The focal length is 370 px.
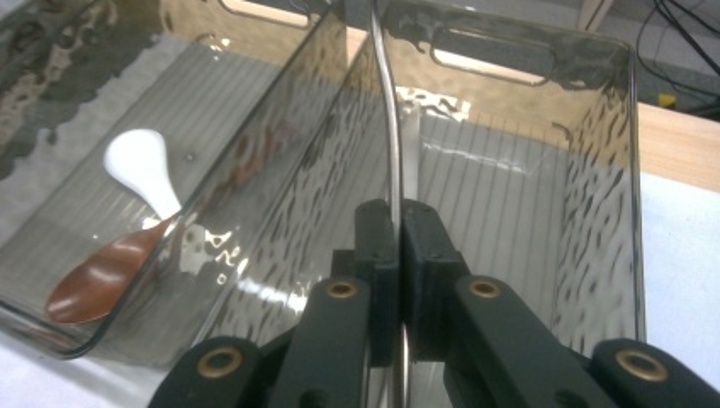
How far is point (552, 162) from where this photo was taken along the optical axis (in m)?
0.27

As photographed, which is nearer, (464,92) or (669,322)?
(669,322)

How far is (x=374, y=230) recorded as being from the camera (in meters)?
0.09

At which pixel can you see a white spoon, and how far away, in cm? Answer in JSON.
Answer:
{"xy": [141, 170], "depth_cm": 24.6}

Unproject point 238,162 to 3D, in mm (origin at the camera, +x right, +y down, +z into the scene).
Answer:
(-63, -22, 193)

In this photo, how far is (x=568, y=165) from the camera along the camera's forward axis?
26.3cm

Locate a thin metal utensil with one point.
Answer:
(394, 148)

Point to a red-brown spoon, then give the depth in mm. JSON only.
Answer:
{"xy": [104, 274], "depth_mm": 203}

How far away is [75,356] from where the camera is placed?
0.439 feet

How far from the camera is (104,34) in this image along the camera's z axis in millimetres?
290

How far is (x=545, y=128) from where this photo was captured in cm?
27.9

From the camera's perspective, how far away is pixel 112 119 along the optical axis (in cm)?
28.3

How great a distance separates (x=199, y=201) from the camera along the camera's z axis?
0.17 meters

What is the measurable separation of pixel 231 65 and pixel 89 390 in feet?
0.83

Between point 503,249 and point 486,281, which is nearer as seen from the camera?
point 486,281

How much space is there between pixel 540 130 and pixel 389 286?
0.825 feet

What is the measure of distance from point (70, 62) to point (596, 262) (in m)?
0.37

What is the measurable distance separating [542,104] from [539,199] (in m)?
0.07

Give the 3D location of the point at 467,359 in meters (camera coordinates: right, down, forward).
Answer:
(0.019, 0.028, 0.066)

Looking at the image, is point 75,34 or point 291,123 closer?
point 291,123
